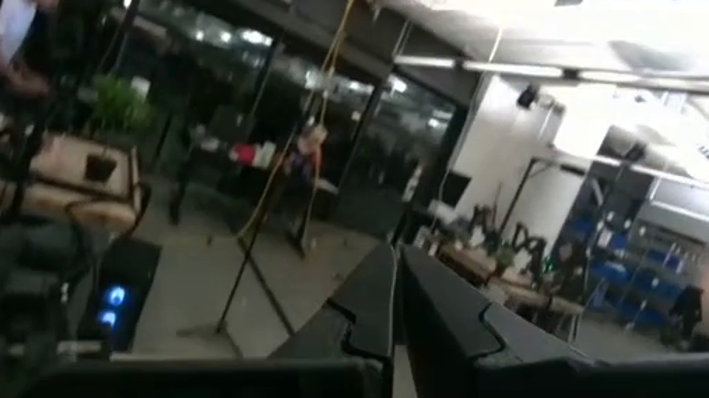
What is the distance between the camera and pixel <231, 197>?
445.9 centimetres

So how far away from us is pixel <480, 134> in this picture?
484.3 centimetres

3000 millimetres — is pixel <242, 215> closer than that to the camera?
no

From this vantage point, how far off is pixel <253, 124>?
449.8 centimetres

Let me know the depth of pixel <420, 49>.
486.2 centimetres

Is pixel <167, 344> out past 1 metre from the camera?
yes

